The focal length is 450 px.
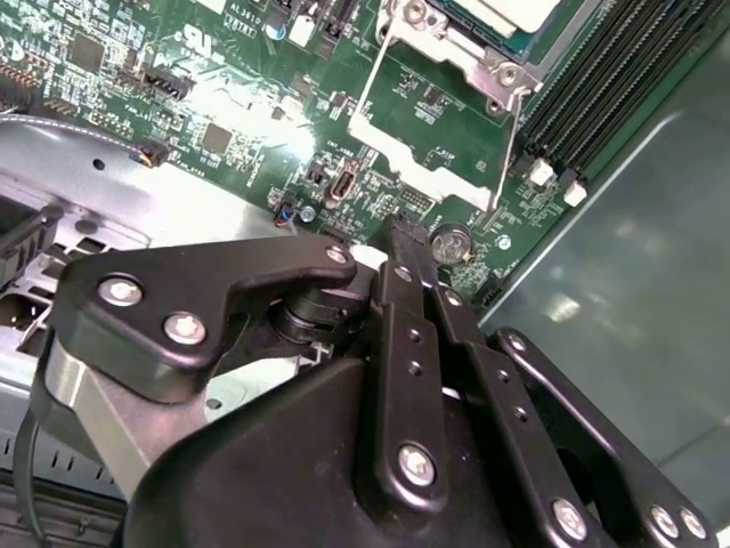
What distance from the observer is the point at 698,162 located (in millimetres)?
170

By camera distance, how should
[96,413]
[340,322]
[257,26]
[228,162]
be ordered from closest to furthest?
[96,413] → [340,322] → [257,26] → [228,162]

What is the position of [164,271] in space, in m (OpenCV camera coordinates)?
(-0.035, 0.000, 0.080)

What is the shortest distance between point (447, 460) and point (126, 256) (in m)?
0.063

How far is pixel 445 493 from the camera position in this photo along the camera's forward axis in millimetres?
61

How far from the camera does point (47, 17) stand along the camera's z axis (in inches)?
6.86

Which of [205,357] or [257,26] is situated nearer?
[205,357]

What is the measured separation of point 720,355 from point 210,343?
146 millimetres

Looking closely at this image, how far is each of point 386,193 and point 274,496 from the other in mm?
175

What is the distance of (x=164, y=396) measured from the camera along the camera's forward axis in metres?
0.068

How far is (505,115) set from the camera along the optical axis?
19.8cm

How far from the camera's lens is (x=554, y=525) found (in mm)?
63

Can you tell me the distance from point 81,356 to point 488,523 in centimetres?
6.7

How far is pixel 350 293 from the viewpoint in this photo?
0.369 feet

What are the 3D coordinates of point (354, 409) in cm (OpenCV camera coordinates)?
(-0.2, 2.3, 7.6)

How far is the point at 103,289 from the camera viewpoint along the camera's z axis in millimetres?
69

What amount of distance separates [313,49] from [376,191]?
0.071 meters

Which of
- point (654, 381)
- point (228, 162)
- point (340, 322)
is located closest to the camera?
point (340, 322)

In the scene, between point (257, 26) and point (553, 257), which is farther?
point (553, 257)

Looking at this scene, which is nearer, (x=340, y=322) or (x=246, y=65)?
(x=340, y=322)

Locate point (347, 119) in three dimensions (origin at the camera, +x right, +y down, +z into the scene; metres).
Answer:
(-0.007, -0.067, 0.197)

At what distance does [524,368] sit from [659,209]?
4.43 inches

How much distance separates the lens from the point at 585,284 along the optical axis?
7.68 inches
